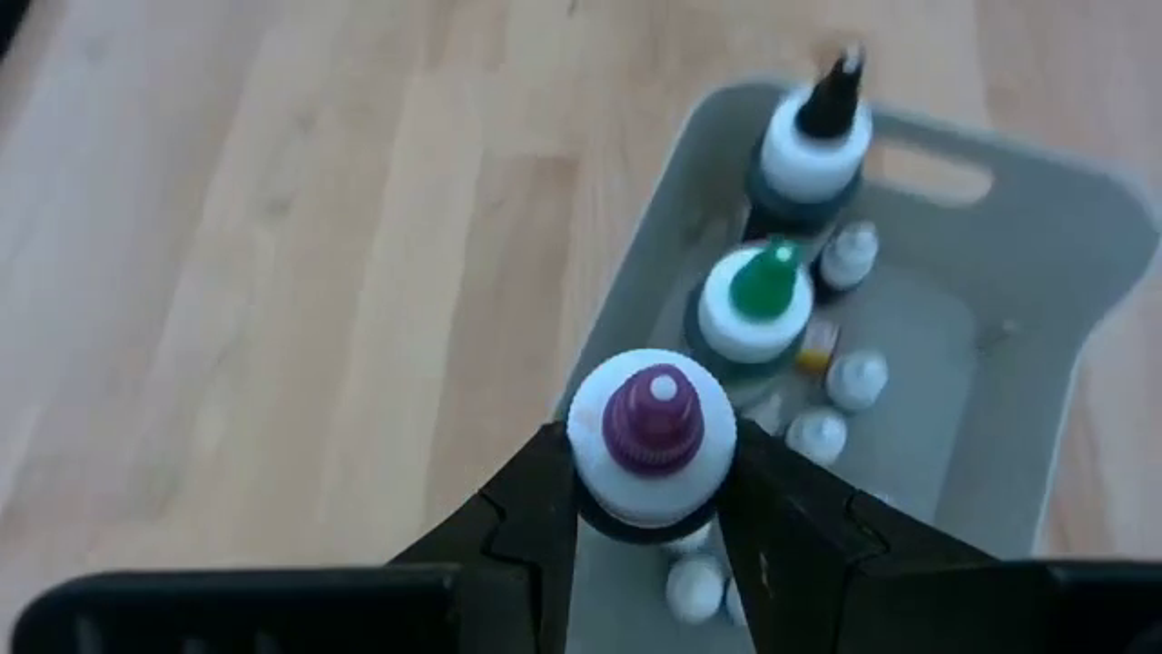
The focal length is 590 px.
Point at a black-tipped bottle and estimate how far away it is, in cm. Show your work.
Position in the image: (812, 148)
Opposite edges: (764, 132), (862, 160)
Size in pixels = sqrt((862 - 764)^2 + (160 - 132)^2) = 102 px
Actual size: about 2.8 cm
Depth = focal length * actual size / size in pixels = 590 * 2.8 / 102 = 16.2 cm
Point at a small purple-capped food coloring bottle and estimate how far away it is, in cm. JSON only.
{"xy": [649, 436], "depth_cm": 8.1}
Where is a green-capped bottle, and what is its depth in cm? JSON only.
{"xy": [758, 298], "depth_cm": 14.6}
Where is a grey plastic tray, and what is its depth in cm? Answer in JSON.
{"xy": [1072, 273], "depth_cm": 18.8}
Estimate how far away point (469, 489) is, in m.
0.24
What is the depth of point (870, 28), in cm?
28.8
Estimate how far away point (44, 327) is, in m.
0.28
